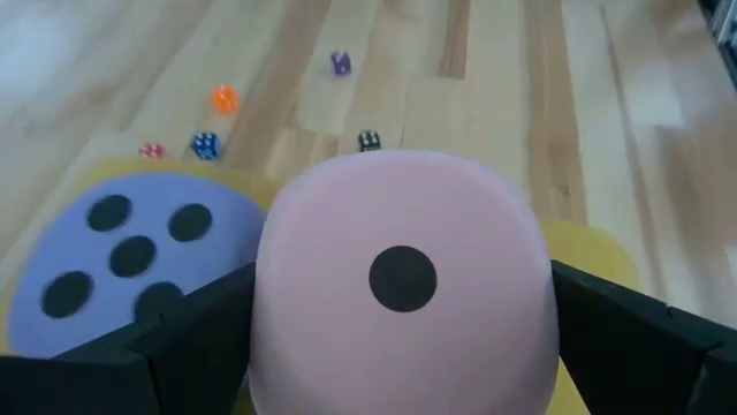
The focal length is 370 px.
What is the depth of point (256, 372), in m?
0.091
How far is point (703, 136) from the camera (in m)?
0.291
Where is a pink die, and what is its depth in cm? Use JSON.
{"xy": [402, 277], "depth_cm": 9.0}
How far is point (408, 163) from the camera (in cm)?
10.0
